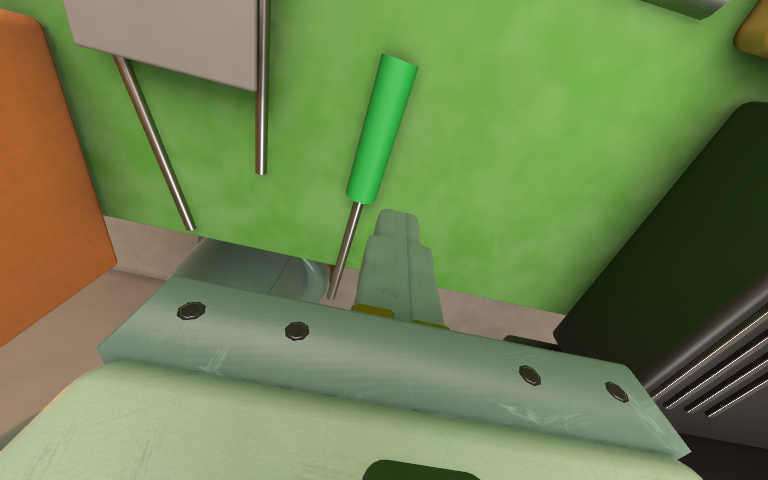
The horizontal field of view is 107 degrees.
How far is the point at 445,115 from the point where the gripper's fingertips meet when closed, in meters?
0.12

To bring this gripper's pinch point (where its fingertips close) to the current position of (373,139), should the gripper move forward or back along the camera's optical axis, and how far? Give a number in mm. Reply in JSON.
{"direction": "forward", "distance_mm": 68}

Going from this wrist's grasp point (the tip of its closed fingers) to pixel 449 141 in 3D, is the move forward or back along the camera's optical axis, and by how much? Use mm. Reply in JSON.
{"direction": "forward", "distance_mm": 80}

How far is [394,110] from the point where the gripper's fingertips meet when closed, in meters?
0.11

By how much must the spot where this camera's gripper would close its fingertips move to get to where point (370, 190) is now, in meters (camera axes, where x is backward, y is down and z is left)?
(-0.092, -0.036, 0.017)

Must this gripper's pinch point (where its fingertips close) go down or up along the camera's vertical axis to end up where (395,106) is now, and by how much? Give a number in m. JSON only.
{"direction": "up", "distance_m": 0.091}

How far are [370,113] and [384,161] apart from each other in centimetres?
3.8

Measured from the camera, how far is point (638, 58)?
7.81 inches

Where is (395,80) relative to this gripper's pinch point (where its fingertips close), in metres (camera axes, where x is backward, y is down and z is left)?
(-0.047, -0.104, -0.002)

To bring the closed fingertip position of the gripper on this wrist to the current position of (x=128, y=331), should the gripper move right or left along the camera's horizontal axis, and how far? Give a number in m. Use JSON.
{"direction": "left", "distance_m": 0.050}

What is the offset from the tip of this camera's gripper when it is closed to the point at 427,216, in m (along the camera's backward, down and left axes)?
(-0.116, -0.015, -0.035)

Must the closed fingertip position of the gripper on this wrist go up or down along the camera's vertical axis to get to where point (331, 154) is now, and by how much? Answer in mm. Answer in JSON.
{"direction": "up", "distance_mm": 65}

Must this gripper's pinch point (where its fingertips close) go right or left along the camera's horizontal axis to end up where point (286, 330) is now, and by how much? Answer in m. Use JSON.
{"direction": "left", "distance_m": 0.025}

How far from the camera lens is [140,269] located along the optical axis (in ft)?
4.32

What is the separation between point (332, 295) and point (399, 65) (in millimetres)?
229

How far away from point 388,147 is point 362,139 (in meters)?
0.02

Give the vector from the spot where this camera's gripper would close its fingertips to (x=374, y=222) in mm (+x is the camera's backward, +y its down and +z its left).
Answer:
(-122, -10, 15)

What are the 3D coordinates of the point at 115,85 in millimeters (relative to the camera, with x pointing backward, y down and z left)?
(-221, -119, 207)

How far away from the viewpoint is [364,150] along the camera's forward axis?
0.747 feet

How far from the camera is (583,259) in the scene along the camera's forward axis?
0.940 ft
